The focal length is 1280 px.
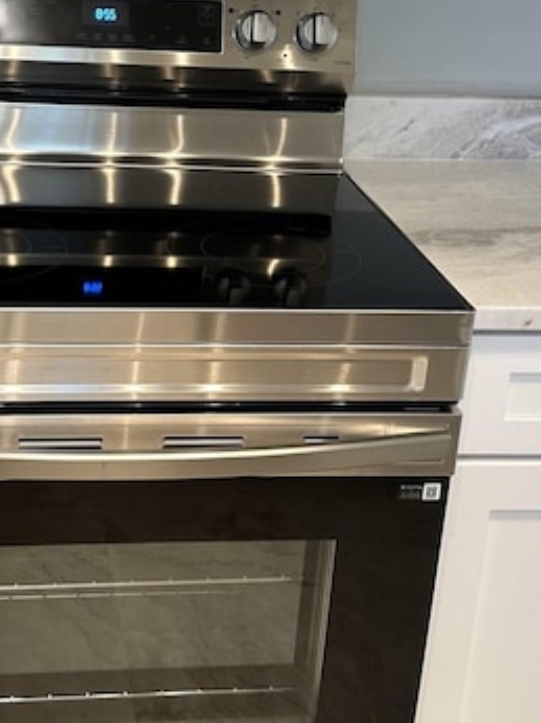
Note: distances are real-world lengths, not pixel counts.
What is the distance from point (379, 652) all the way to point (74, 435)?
0.51 metres

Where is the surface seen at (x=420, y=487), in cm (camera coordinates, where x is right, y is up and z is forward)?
(18, -15, 159)

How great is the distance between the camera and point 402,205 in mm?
1832

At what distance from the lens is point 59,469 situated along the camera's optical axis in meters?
1.43

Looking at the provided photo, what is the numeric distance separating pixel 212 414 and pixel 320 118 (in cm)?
63

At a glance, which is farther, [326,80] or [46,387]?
[326,80]

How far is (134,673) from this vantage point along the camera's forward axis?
1.63m

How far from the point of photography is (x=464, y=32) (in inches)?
79.7

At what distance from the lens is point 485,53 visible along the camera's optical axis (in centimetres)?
205

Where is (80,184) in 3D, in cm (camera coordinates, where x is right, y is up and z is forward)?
(-27, 25, 180)

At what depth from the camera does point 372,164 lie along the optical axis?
2025 millimetres

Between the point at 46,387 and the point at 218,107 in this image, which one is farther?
the point at 218,107

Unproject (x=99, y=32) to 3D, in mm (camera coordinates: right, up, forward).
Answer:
(-247, 475, 1794)

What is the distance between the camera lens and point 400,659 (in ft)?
5.53

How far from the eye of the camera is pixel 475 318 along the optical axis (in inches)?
59.9

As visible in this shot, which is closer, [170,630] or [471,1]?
[170,630]

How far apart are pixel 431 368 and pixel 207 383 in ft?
0.88

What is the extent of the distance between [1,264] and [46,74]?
404mm

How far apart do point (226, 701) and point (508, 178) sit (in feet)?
2.91

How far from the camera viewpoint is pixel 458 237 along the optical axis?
5.64 ft

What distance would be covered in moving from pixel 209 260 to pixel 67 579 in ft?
1.39
